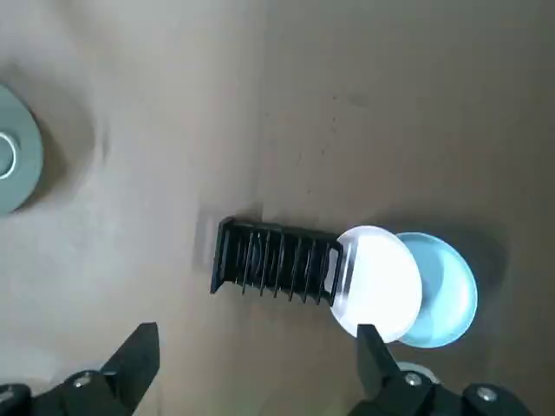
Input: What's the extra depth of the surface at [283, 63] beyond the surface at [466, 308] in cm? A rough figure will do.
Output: Roughly 8 centimetres.
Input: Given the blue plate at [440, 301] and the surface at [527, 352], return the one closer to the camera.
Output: The nearer one is the blue plate at [440, 301].
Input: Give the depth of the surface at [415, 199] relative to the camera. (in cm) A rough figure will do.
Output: 61 centimetres from the camera.
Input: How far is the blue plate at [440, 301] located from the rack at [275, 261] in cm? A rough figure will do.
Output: Roughly 28 centimetres in a straight line.
